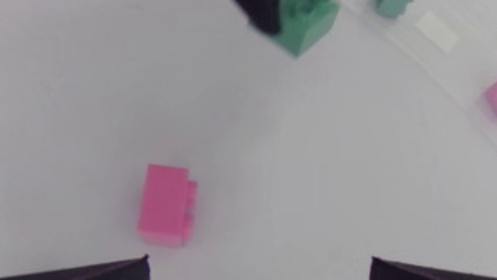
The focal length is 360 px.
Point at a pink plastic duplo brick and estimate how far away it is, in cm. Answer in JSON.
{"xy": [172, 191], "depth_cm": 15.3}
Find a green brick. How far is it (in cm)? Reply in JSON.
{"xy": [307, 7], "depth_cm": 15.4}
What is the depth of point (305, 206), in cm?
19.7
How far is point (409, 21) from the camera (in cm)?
27.7
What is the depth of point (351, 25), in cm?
25.7
